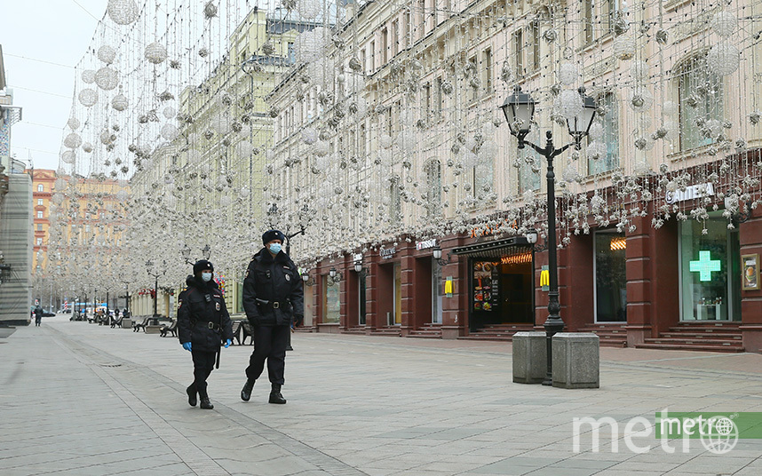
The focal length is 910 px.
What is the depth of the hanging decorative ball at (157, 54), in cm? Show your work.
Edge pixels: (144, 53), (166, 53)
Physical span ≈ 28.8 cm
Span in pixels = 166 − 144 = 22 px
Distance from the camera = focal length × physical span ÷ span in pixels = 910 × 28.8 ÷ 22 = 1191.3 cm
